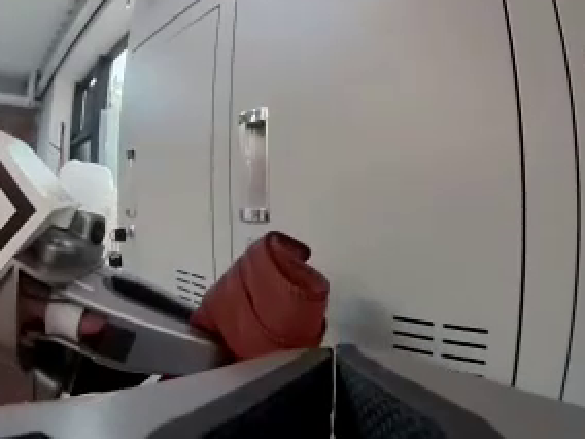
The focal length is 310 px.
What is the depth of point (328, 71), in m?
0.241
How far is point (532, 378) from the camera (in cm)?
16.0
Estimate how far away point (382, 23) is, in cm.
21.5
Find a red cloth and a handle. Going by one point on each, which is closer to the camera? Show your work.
Red cloth: at (266, 308), depth ≈ 14.0 cm
Handle: at (254, 124), depth ≈ 28.5 cm
Depths: 14.0 < 28.5
Closer: red cloth
